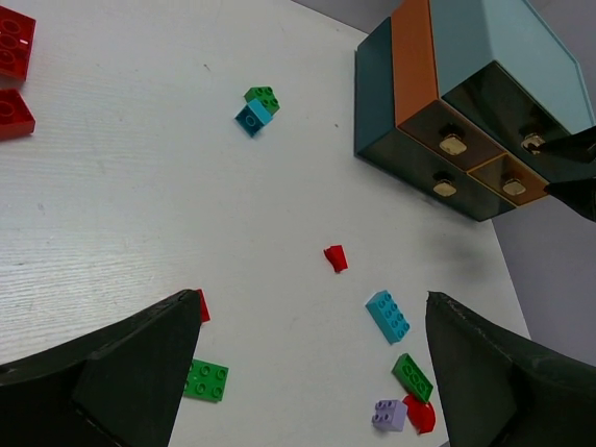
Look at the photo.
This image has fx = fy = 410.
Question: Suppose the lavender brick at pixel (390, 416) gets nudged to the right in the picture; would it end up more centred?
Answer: no

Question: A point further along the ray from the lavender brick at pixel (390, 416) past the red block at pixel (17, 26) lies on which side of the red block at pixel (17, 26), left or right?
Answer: left

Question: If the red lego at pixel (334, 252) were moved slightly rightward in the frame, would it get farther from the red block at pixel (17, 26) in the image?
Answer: yes

